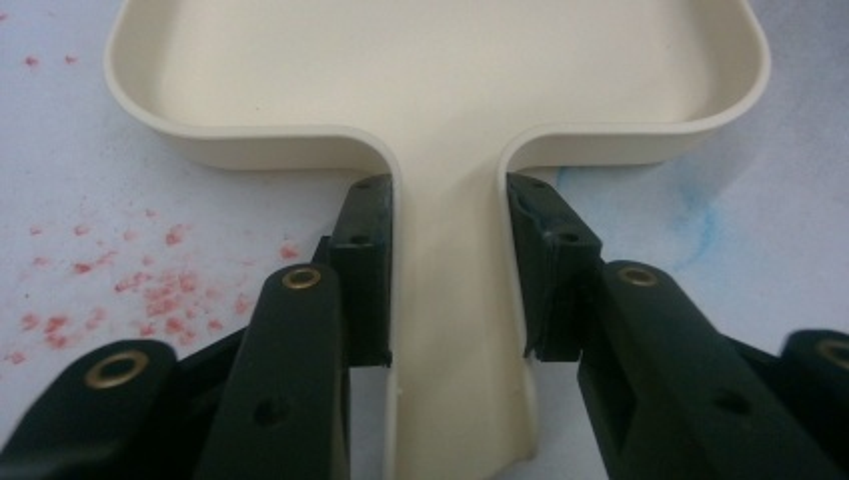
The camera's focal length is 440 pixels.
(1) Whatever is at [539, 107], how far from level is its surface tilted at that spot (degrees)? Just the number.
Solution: 0
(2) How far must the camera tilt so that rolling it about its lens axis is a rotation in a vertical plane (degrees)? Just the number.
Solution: 71
